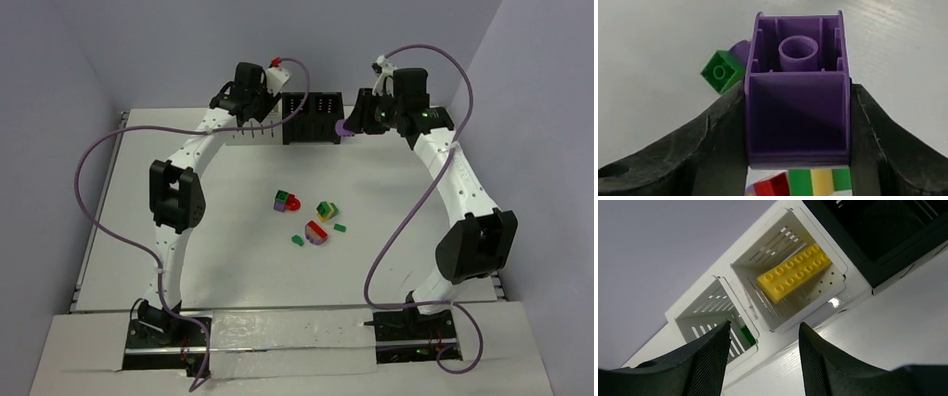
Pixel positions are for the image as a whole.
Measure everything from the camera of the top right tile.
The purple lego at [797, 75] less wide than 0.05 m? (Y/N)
Y.
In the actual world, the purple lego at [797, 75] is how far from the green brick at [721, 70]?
0.311 m.
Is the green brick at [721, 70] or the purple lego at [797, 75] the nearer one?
The purple lego.
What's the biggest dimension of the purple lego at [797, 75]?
0.054 m.
